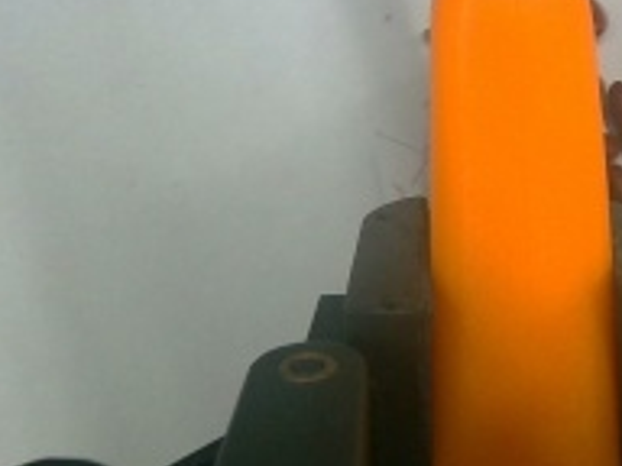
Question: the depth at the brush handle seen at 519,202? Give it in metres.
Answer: Approx. 0.077 metres

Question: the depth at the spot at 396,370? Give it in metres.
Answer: Approx. 0.074 metres

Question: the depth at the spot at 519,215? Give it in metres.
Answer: Approx. 0.077 metres

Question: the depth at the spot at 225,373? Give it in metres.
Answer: Approx. 0.156 metres

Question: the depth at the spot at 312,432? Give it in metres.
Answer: Approx. 0.062 metres

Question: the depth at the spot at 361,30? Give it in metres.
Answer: Approx. 0.170 metres

